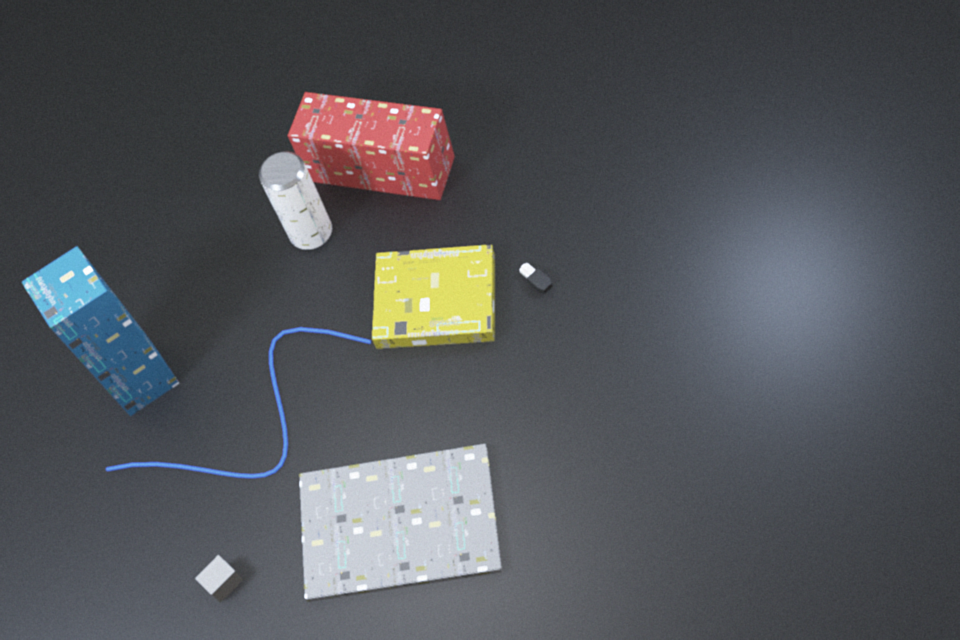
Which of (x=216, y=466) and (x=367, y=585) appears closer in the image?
(x=367, y=585)

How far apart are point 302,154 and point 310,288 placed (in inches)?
6.43

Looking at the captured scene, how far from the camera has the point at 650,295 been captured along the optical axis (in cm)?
148.3

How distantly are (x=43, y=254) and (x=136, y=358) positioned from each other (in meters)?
0.287

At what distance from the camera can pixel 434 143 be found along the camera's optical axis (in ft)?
5.012

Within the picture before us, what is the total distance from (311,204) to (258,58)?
32.6 cm

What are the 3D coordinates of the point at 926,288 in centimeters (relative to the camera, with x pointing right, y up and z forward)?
(48.8, 3.4, 143.7)

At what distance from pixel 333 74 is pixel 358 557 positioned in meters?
0.661

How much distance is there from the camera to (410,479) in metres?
1.404

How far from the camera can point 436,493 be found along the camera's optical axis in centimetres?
139.2

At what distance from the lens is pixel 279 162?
58.26 inches

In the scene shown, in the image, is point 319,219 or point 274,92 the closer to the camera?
point 319,219

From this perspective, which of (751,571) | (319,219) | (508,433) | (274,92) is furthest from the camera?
(274,92)

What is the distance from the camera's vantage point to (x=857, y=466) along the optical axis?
1352 mm

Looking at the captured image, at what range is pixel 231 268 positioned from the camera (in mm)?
1583

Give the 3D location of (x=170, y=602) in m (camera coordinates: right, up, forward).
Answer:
(-0.327, -0.298, 1.389)

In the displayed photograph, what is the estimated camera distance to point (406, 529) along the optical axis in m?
1.377
